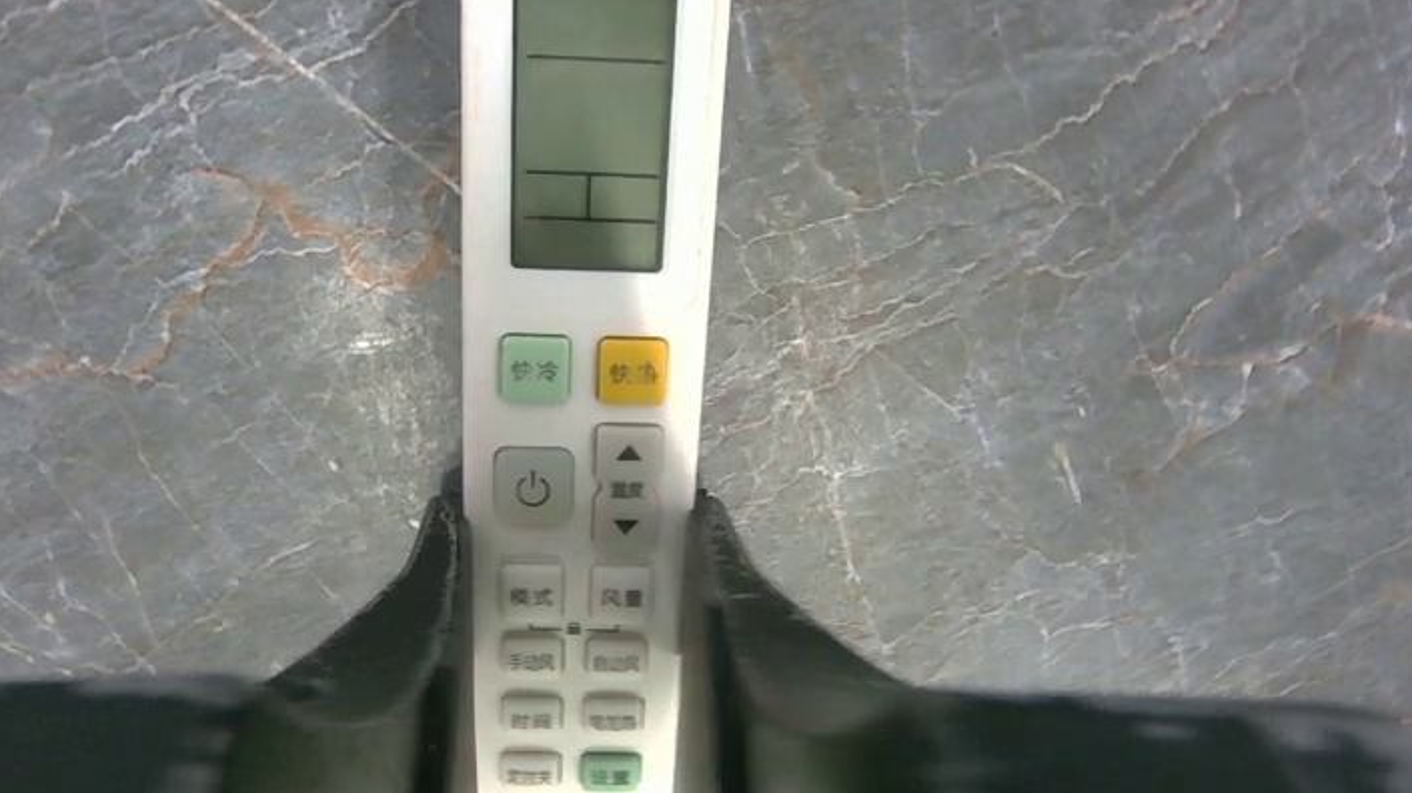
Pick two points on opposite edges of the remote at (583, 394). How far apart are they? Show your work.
Physical size ≈ 3.5 cm
Edge pixels: (463, 394), (701, 394)
Size in the image = 701 − 463 = 238 px
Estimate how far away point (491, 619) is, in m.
0.096
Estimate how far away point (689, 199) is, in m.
0.118
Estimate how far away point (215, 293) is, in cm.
13.9
